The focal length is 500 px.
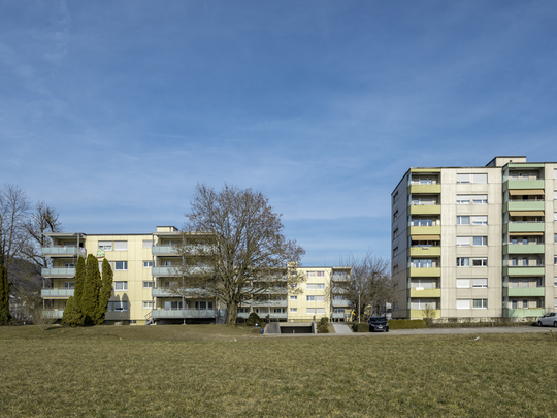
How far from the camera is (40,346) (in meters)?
27.5

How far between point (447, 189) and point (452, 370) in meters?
49.1

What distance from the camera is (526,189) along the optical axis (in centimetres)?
5954

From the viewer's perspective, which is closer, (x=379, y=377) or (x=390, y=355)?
(x=379, y=377)

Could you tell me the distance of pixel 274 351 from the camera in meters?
24.1

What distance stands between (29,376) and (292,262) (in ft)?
113

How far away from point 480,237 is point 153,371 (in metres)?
53.8

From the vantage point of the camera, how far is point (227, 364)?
59.9 ft

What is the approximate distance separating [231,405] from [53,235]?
187ft

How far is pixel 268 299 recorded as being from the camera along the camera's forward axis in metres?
59.4

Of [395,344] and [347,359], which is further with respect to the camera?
[395,344]

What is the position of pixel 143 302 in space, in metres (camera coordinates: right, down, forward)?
(-16.76, 11.70, 62.17)

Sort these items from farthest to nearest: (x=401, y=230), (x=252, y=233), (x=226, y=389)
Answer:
1. (x=401, y=230)
2. (x=252, y=233)
3. (x=226, y=389)

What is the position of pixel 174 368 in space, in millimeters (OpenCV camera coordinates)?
(-3547, 5476, 17069)

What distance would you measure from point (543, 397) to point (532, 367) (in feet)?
18.0

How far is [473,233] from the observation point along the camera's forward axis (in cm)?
6149

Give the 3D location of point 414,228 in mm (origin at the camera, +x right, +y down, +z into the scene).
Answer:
(17268, 2500, 62873)

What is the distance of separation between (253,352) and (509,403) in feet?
47.3

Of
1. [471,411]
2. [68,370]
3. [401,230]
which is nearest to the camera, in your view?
[471,411]

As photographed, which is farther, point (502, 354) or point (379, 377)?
point (502, 354)

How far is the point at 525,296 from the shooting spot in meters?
58.7

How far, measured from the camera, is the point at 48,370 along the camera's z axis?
16.7m

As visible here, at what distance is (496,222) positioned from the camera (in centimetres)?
6116
